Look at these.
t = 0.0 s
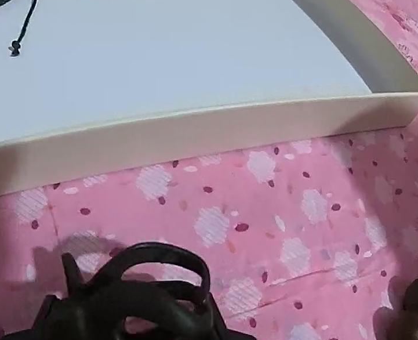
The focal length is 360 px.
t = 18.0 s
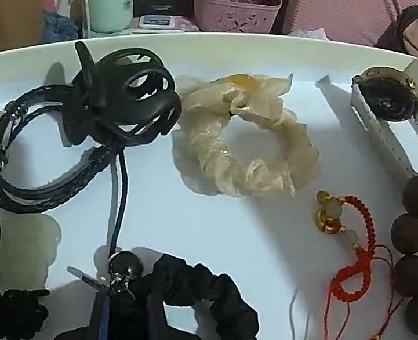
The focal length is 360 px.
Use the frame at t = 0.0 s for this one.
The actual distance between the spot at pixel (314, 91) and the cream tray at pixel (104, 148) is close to 136 millimetres.
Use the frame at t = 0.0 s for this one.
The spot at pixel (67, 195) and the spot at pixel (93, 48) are 96 millimetres apart.
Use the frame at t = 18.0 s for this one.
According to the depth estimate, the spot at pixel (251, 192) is 148 millimetres from the camera.
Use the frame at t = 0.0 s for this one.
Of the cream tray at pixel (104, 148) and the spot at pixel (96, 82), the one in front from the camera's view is the cream tray at pixel (104, 148).
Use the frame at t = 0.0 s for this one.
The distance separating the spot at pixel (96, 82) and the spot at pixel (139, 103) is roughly 26 millimetres.
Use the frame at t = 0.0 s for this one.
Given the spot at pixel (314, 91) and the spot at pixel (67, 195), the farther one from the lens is the spot at pixel (314, 91).
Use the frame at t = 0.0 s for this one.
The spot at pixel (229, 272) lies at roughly 133 millimetres from the camera.
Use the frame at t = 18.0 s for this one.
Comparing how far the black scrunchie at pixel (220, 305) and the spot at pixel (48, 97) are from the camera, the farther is the spot at pixel (48, 97).
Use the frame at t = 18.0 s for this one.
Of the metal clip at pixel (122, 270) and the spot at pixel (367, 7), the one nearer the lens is the metal clip at pixel (122, 270).
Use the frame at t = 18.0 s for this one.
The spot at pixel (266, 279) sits 140 millimetres from the camera.
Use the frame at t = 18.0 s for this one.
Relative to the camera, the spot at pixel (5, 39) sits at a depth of 494 millimetres.
